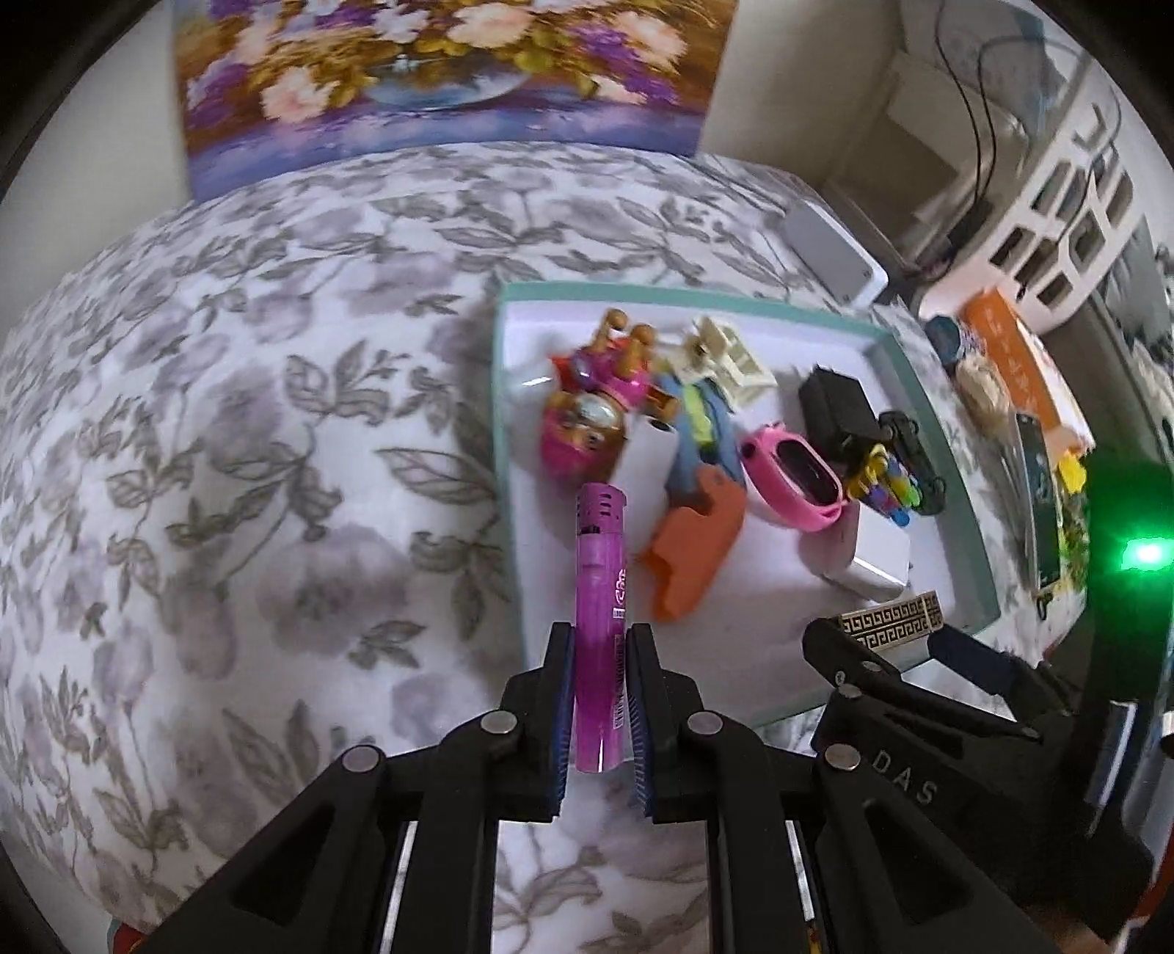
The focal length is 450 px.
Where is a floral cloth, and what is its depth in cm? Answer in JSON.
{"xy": [254, 561], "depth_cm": 17.2}
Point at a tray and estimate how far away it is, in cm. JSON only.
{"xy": [735, 643], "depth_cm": 19.8}
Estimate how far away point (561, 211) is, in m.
0.300
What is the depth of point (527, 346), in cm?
23.9
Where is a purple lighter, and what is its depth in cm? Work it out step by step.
Location: (601, 505)
Opposite edges: (576, 627), (624, 628)
Apparent size = √((624 - 576)² + (628 - 627)²) = 48 px
Real size ≈ 1.3 cm
Distance = focal length · real size / apparent size = 450 · 1.3 / 48 = 12.2 cm
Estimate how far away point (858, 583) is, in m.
0.203
